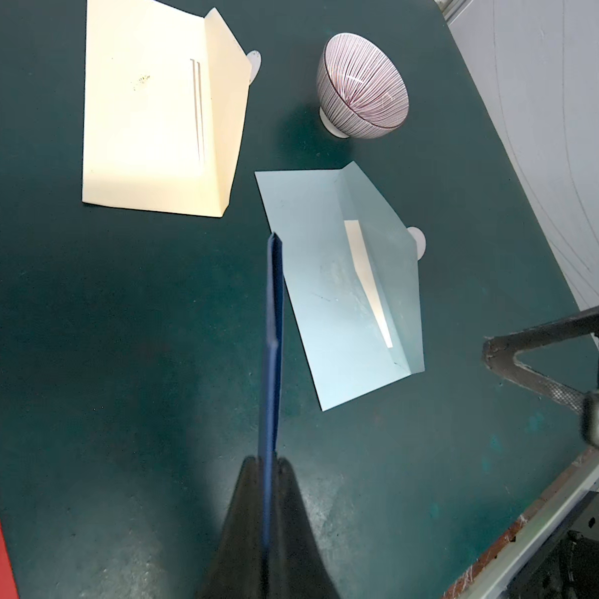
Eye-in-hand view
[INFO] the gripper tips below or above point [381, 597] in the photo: above
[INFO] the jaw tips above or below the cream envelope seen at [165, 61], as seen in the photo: below
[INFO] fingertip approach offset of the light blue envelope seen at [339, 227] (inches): 12.5
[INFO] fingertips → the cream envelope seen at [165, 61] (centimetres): 39.7
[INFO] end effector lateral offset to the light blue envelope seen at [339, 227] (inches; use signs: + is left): -3.2
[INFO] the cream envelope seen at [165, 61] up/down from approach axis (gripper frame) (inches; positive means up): 5.1
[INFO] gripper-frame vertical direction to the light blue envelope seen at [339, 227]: down
